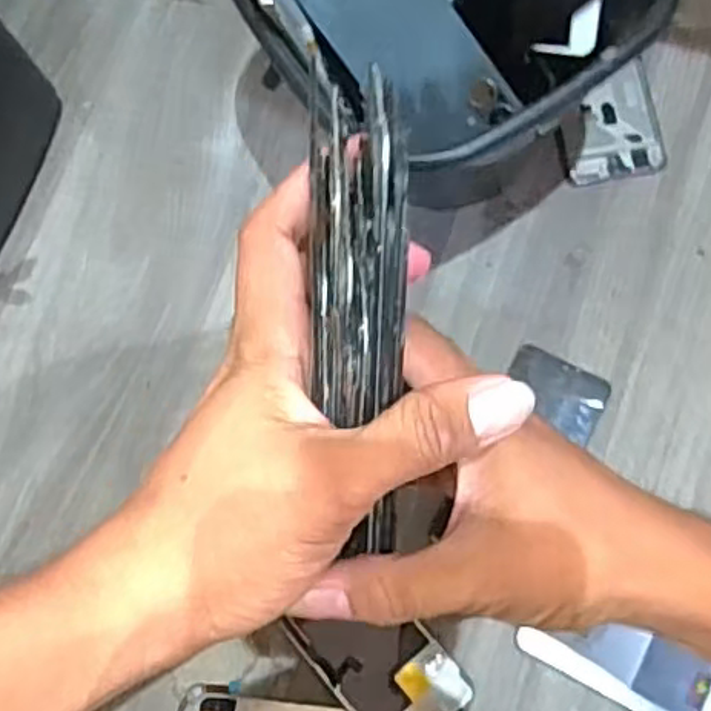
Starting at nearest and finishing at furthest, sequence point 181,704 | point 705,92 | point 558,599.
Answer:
1. point 558,599
2. point 181,704
3. point 705,92

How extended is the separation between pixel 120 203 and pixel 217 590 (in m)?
0.48

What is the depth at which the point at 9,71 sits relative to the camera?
0.60m

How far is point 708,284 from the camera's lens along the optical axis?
0.62 meters

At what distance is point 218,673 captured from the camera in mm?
594

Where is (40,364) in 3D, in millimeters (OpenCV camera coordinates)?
(-232, 6, 640)

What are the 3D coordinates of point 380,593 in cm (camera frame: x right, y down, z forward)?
(0.8, 7.8, 28.7)

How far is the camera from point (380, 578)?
289 mm

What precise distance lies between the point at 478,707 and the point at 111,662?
394 millimetres

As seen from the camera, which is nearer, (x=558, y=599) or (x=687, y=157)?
(x=558, y=599)

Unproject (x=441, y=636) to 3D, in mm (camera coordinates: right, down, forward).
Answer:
(57, 186, 583)

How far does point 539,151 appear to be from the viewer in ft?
2.11

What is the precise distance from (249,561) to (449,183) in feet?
1.42

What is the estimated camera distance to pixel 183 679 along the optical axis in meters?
0.59

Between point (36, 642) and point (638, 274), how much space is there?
1.659ft

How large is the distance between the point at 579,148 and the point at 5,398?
0.47m

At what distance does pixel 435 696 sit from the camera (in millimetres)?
572

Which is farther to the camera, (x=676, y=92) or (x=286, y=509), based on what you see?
(x=676, y=92)

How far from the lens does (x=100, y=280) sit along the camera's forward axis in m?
0.65

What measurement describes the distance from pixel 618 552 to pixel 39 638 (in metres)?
0.18

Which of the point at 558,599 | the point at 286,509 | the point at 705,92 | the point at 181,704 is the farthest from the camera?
the point at 705,92

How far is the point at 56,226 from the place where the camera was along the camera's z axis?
2.187 feet

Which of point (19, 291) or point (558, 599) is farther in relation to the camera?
point (19, 291)
